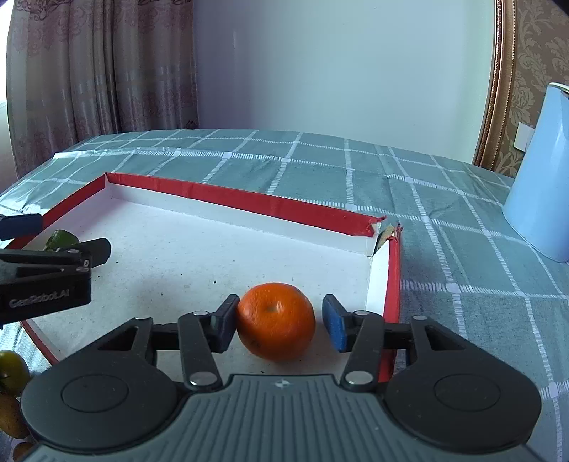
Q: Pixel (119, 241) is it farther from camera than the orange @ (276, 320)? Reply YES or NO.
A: YES
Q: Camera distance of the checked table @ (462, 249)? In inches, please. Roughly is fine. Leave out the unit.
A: 9
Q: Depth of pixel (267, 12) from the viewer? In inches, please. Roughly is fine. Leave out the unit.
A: 31
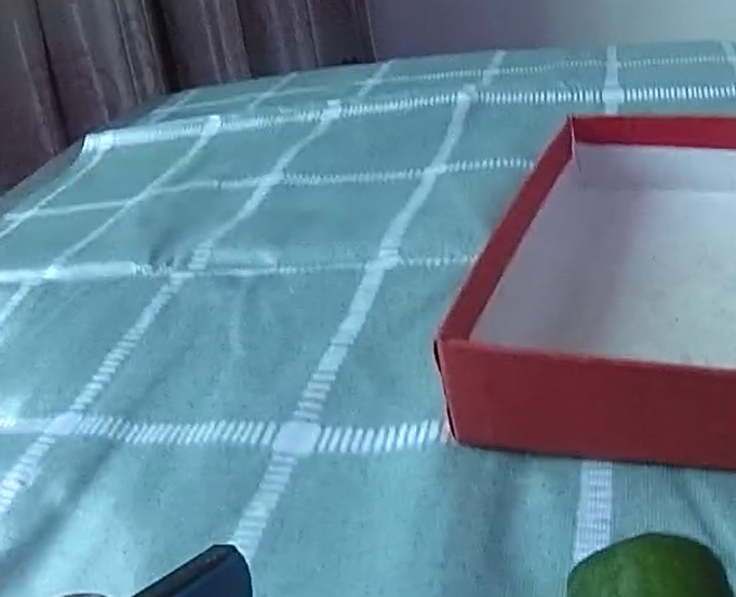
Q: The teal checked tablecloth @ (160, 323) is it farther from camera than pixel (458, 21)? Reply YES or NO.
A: NO
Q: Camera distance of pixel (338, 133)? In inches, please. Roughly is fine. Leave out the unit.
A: 19
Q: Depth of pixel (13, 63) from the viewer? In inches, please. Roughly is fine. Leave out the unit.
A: 32
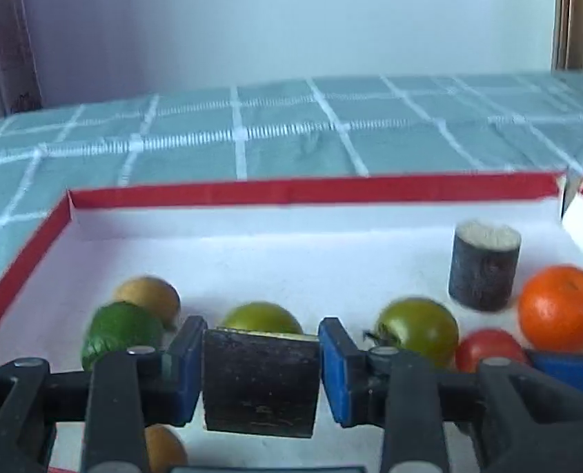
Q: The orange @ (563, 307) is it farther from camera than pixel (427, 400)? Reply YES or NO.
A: YES
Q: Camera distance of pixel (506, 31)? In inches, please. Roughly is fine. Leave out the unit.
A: 38
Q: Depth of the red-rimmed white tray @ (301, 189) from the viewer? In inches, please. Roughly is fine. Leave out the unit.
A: 12
